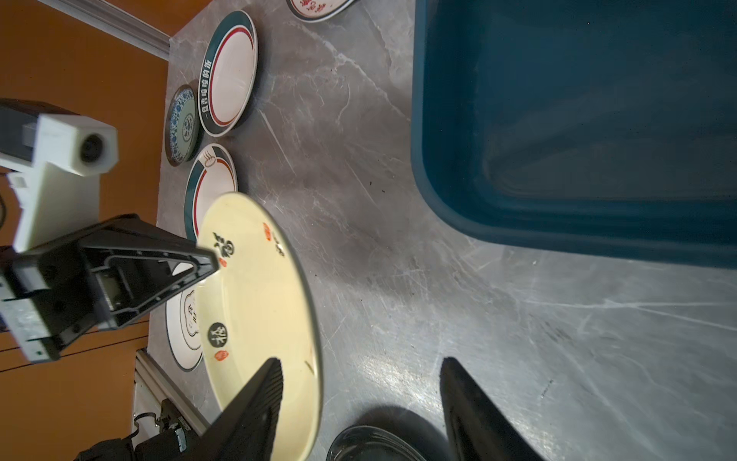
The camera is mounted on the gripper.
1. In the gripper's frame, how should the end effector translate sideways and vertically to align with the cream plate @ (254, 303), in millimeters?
71 left, then 40 down
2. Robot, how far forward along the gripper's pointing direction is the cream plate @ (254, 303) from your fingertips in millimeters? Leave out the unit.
76
